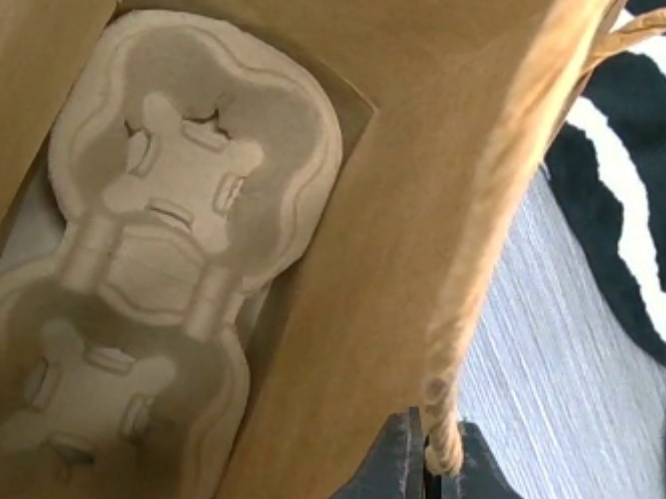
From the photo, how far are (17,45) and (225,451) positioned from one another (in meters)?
0.147

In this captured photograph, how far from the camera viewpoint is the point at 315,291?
0.936 ft

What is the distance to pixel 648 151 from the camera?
423 millimetres

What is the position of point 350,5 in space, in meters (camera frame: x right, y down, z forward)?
(0.007, -0.079, 0.268)

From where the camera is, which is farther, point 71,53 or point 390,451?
point 71,53

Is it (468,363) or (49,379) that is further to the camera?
(468,363)

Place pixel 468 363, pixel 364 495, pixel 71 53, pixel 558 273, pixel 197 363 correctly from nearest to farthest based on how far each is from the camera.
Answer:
pixel 364 495
pixel 71 53
pixel 197 363
pixel 468 363
pixel 558 273

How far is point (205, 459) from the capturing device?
28.0 cm

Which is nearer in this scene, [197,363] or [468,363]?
[197,363]

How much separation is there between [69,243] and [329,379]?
9.6 centimetres

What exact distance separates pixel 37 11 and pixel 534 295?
0.309 m

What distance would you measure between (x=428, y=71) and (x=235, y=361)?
4.74 inches

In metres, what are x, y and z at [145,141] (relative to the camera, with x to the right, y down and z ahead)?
(-0.061, -0.035, 0.278)

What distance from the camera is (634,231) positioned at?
0.434 metres

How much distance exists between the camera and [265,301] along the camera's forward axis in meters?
0.302

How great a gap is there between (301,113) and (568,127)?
208mm

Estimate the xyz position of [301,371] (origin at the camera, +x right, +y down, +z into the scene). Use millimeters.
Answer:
(-10, 42, 268)

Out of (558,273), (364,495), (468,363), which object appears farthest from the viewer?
(558,273)

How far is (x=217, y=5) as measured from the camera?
0.290 metres

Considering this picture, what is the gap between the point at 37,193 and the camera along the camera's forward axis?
28.1cm

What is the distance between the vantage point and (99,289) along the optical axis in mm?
271

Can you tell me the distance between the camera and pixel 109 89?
275mm

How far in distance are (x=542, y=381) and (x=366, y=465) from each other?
35.0cm
